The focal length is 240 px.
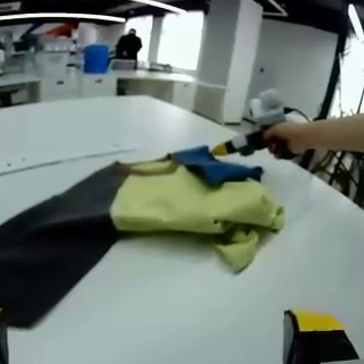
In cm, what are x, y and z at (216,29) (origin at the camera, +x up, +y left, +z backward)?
(288.3, -75.3, -389.6)

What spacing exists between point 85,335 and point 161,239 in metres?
0.146

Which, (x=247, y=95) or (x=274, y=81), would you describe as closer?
(x=274, y=81)

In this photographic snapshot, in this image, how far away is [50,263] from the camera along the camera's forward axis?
0.203 meters

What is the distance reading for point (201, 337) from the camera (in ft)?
0.583

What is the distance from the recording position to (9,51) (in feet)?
13.868

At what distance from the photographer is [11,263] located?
17.9cm

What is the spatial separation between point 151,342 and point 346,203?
600 millimetres

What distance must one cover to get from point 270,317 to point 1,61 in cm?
594.4

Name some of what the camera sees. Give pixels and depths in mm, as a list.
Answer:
- thin pale strip (62,158): 417 mm

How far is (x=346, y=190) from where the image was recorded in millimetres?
1735

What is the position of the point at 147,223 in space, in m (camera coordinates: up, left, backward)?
(-0.045, 0.039, -0.263)

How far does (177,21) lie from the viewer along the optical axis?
5161 mm

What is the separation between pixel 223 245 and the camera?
0.285m

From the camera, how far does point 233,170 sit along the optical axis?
0.419 meters

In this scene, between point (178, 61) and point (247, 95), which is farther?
point (178, 61)

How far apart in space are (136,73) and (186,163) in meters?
3.048

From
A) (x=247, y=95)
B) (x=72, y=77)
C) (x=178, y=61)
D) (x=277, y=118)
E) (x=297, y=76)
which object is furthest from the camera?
(x=178, y=61)
